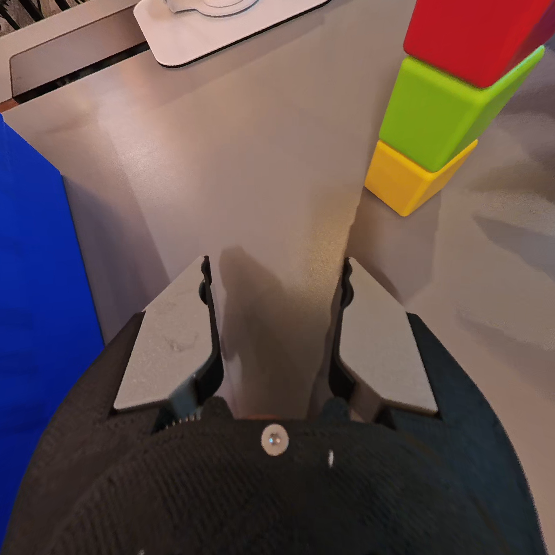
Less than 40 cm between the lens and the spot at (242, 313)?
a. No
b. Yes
b
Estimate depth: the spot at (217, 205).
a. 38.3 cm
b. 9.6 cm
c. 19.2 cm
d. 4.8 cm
c
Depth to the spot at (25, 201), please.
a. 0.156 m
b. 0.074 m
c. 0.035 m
a
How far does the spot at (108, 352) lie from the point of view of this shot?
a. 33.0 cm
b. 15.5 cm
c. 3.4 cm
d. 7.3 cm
d
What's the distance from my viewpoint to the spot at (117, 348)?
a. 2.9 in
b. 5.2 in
a
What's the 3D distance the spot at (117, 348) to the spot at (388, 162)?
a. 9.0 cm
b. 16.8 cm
b
